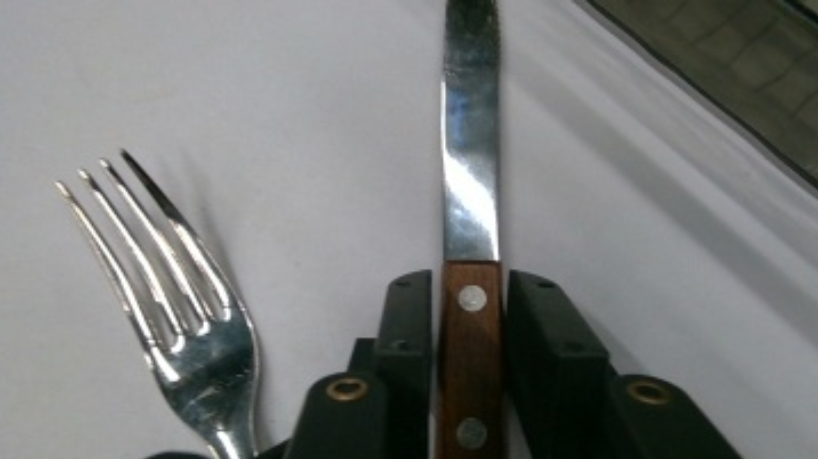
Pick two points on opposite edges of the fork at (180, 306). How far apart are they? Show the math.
Real size ≈ 2.3 cm
Edges: (135, 330), (227, 283)
Apparent size = √((227 - 135)² + (330 - 283)²) = 103 px
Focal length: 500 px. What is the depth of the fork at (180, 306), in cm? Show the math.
Distance from the camera = focal length · real size / apparent size = 500 · 2.3 / 103 = 11.2 cm
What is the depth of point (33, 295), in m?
0.12
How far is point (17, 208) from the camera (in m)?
0.13
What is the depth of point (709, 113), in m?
0.12
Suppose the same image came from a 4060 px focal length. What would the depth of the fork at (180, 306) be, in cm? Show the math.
Distance from the camera = focal length · real size / apparent size = 4060 · 2.3 / 103 = 90.7 cm
